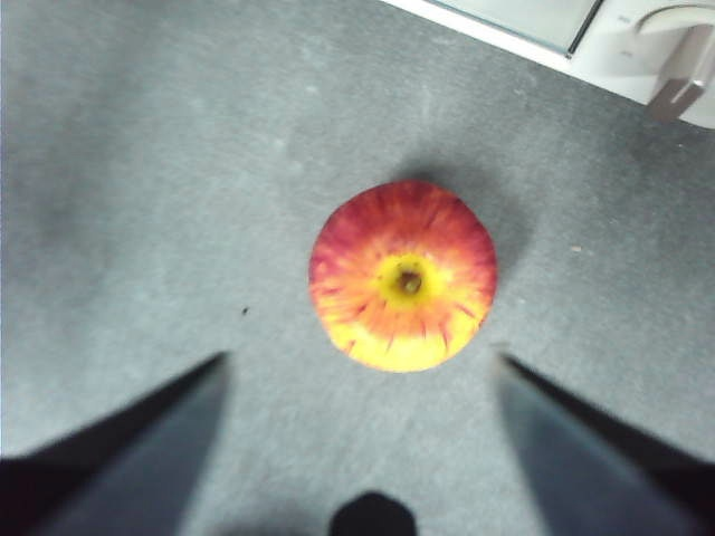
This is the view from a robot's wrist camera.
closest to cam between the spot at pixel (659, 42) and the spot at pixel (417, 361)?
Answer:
The spot at pixel (659, 42)
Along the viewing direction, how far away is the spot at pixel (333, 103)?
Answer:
24.0 cm
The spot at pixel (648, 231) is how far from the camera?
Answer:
22.0 cm
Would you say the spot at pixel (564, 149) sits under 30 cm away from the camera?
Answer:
Yes
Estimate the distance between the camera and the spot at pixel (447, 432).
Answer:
23.2 cm
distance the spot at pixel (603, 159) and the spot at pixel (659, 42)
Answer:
8.0 cm
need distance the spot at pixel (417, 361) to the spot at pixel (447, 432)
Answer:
6.8 cm
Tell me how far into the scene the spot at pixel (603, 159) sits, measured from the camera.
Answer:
22.3 cm
